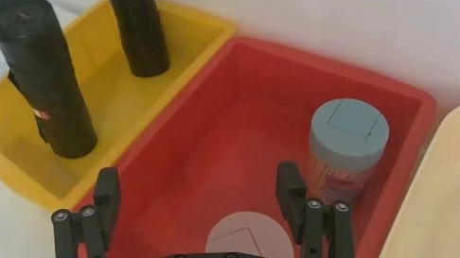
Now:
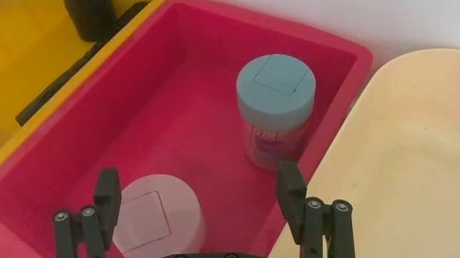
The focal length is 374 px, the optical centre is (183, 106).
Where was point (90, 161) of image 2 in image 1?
[154, 195]
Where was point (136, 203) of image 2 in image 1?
[229, 241]
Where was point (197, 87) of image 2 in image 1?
[252, 124]
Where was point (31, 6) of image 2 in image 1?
[87, 42]
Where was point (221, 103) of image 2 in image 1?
[277, 141]
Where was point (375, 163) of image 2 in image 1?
[437, 203]
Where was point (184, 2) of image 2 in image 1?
[245, 43]
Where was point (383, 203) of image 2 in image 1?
[450, 244]
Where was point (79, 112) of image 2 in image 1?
[151, 149]
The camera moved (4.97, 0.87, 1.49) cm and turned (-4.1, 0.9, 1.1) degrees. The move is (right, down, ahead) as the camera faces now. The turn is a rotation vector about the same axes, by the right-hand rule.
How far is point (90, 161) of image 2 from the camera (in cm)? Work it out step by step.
In image 1: (154, 195)
Lens distortion: small
Corrected for the turn = (154, 195) rotated by (4.1, -0.9, -1.1) degrees = (150, 168)
Shift in x = 150 − 90 = 60 px
Pixels from centre = 150 − 183 = -33 px
Depth = (focal length × move right − pixels from centre × move ahead) ÷ shift = (374 × 4.97 − (-33) × 1.49) ÷ 60 = (1858.78 − (-49.17)) ÷ 60 = 1907.95 ÷ 60 = 31.8 cm
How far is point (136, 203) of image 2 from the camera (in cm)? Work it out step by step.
In image 1: (229, 241)
Lens distortion: small
Corrected for the turn = (229, 241) rotated by (4.1, -0.9, -1.1) degrees = (224, 210)
Shift in x = 224 − 136 = 88 px
Pixels from centre = 224 − 183 = 41 px
Depth = (focal length × move right − pixels from centre × move ahead) ÷ shift = (374 × 4.97 − 41 × 1.49) ÷ 88 = (1858.78 − 61.09) ÷ 88 = 1797.69 ÷ 88 = 20.4 cm
